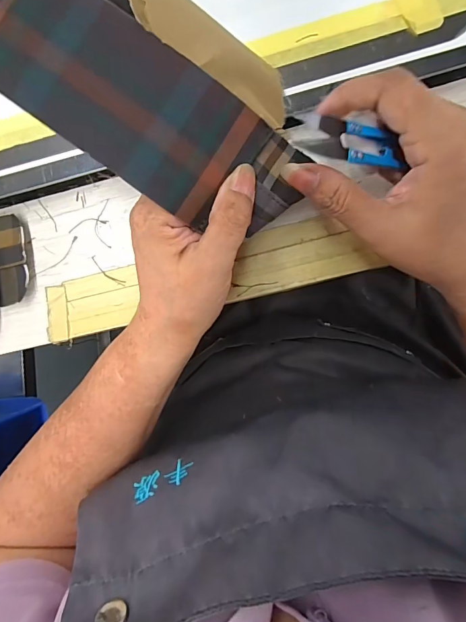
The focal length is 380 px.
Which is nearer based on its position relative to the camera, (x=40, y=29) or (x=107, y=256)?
(x=40, y=29)

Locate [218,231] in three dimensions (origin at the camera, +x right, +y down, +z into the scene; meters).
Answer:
(-0.008, -0.042, 0.194)

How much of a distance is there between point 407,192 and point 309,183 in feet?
0.16

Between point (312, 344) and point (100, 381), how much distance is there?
19.9 cm

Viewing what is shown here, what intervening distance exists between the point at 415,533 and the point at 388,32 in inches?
11.21

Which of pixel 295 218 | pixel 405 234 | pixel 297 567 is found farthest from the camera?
pixel 295 218

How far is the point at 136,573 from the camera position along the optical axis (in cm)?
19.6

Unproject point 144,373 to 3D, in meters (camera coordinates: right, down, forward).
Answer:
(-0.055, 0.037, 0.232)

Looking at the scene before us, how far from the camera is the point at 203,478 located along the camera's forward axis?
227 millimetres

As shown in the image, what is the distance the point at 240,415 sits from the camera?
0.987 ft

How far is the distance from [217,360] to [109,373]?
0.499 ft

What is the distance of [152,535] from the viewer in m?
0.21

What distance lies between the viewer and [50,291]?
0.28m

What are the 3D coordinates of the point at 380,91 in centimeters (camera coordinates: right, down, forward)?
(7.2, -10.8, 18.0)

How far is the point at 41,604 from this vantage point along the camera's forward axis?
0.725 ft

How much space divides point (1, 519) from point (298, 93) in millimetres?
349

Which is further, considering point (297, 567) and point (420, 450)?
point (420, 450)

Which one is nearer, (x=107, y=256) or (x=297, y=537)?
(x=297, y=537)

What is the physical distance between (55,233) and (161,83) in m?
0.15

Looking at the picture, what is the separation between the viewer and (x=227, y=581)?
0.17 metres

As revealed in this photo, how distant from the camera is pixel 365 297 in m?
0.42

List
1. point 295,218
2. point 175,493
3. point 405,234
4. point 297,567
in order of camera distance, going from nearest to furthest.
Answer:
point 297,567 < point 405,234 < point 175,493 < point 295,218

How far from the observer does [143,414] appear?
25.2 cm
